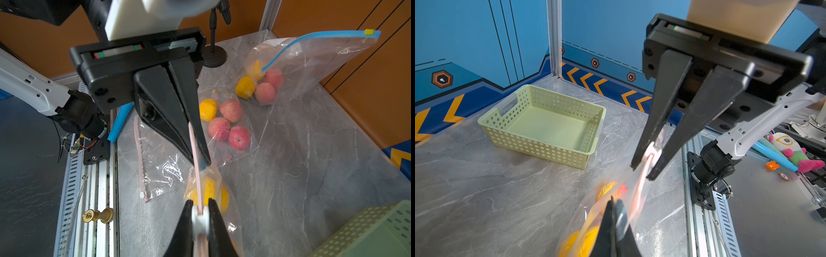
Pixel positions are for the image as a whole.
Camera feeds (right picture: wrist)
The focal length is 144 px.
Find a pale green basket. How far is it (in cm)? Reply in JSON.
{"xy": [537, 148], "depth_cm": 37.8}
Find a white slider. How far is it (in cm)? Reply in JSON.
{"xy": [654, 152], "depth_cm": 10.4}
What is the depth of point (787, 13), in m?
0.07
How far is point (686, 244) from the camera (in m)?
0.35
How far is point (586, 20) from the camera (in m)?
0.64
